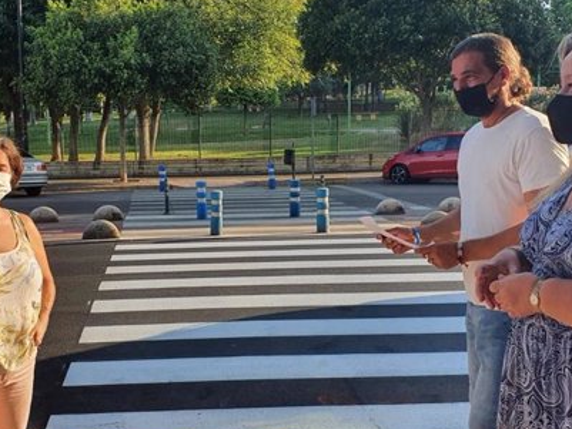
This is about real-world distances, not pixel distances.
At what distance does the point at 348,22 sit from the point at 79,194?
12531mm

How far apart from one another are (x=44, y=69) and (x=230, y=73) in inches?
316

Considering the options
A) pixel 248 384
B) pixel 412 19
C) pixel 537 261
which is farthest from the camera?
pixel 412 19

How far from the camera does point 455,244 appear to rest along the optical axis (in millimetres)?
3335

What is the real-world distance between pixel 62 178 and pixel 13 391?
26.3m

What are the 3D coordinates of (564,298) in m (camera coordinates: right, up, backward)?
(0.71, -0.22, -2.14)

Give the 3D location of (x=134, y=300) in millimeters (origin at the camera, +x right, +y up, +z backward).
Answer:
(-1687, -956, -8797)

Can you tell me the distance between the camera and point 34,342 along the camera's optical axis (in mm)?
3131

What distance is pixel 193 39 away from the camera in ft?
81.5

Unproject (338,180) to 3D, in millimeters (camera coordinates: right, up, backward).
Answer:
(1744, 1145, -27127)

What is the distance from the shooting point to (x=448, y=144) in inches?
984

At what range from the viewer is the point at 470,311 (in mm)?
3520

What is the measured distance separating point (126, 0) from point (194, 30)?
240cm

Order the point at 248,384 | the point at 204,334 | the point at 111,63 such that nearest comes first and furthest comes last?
the point at 248,384, the point at 204,334, the point at 111,63

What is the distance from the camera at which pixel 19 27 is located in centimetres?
2561

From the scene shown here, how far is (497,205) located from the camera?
342 cm

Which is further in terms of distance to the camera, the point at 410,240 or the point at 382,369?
the point at 382,369

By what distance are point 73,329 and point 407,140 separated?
25827 mm

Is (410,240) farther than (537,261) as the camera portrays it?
Yes

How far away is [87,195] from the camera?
73.2ft

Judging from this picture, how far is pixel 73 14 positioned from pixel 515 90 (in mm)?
22502

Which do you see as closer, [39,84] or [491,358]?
[491,358]

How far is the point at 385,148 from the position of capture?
3240 cm
